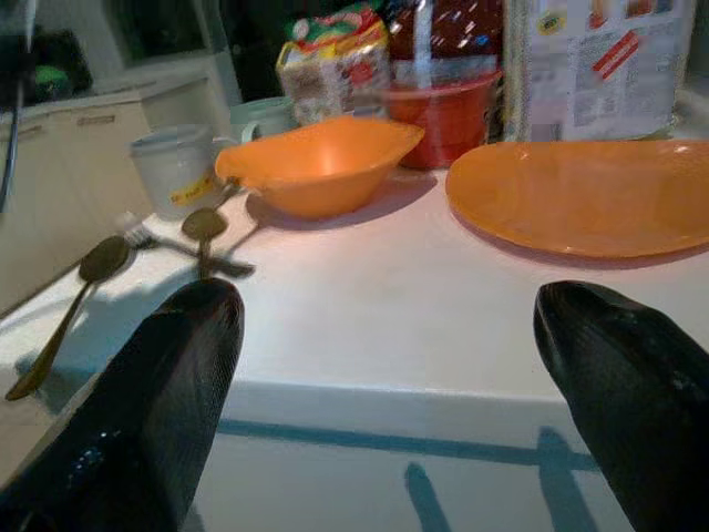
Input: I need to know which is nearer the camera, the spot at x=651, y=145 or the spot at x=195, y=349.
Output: the spot at x=195, y=349
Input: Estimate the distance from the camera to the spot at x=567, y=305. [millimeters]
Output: 87 mm
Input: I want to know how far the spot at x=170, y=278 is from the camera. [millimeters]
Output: 353 mm
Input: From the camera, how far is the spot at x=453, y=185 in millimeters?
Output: 389 mm
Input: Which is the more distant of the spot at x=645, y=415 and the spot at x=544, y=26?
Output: the spot at x=544, y=26
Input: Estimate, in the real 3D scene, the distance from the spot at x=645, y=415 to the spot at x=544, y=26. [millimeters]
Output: 426 mm
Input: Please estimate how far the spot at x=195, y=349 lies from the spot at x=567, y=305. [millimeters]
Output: 69 mm
